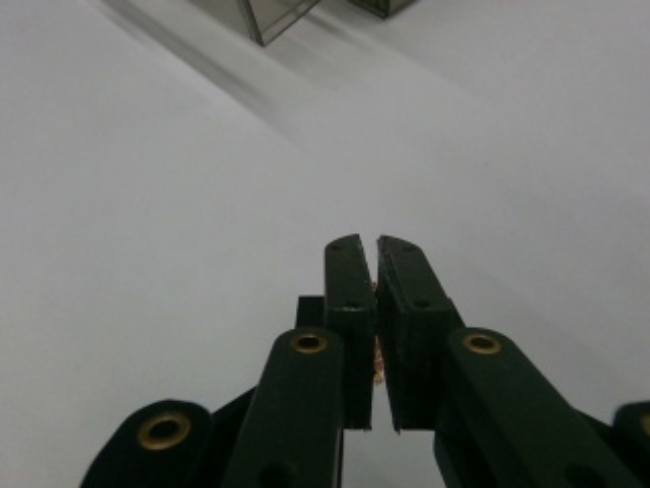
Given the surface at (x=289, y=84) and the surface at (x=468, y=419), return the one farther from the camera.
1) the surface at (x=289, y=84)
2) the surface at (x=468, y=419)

1

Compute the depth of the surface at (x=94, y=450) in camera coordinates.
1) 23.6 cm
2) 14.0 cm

2

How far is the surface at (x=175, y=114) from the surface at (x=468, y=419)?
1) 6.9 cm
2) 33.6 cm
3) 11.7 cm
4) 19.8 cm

4

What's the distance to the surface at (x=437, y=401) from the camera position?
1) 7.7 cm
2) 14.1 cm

1

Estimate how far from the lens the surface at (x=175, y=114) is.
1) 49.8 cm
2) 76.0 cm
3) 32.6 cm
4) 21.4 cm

4

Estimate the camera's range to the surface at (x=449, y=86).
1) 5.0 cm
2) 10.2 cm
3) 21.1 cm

3

